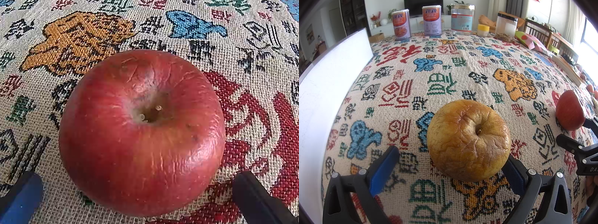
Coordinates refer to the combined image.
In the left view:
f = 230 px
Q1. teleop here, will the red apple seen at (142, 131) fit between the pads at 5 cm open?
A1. Nope

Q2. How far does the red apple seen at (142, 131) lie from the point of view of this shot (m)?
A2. 0.073 m or so.

